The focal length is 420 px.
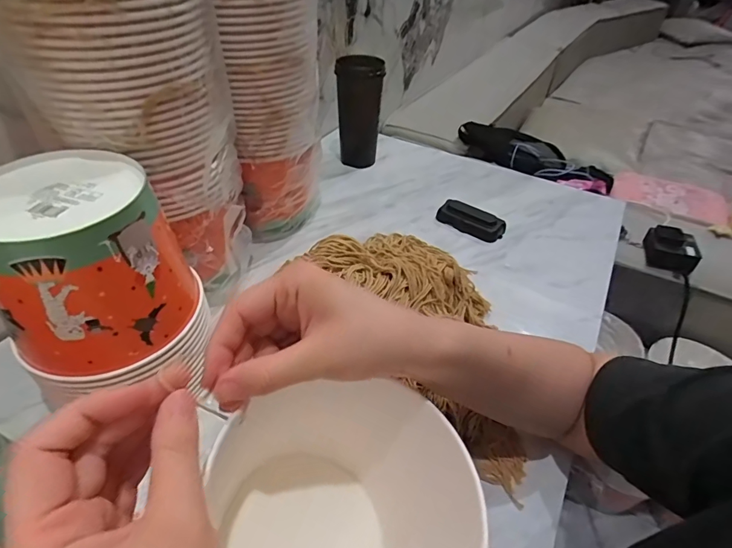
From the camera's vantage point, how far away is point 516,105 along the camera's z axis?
59.15 inches

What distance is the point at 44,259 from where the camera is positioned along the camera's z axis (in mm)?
288

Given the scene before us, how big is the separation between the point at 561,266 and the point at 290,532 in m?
0.490

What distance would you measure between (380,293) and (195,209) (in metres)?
0.208

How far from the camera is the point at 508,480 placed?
390 millimetres

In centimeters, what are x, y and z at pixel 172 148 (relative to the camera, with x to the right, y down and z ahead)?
(-18.1, -11.8, 39.7)

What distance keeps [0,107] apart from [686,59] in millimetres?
2568

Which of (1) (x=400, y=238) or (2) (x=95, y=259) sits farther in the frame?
(1) (x=400, y=238)

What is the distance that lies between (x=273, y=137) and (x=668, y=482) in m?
0.520

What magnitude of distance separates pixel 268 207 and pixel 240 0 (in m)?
0.245

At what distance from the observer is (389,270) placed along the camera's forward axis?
0.407 metres

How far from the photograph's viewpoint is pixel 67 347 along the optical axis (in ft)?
1.105

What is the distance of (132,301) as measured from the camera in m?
0.340

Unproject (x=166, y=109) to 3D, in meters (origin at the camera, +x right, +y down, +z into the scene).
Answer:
(-0.178, -0.147, 0.378)

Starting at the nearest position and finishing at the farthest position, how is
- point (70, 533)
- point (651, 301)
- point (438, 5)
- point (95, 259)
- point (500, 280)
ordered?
point (70, 533), point (95, 259), point (500, 280), point (651, 301), point (438, 5)

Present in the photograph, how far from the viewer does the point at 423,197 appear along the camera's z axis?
2.397ft

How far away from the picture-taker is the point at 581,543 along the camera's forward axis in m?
0.882

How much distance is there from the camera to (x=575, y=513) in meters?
0.910

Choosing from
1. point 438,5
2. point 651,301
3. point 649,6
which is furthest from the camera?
point 649,6

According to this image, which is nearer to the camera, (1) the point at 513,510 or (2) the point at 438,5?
(1) the point at 513,510

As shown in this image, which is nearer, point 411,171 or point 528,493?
point 528,493

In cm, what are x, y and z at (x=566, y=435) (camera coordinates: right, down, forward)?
(17.6, 14.1, 37.1)

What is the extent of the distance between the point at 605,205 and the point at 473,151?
369 mm
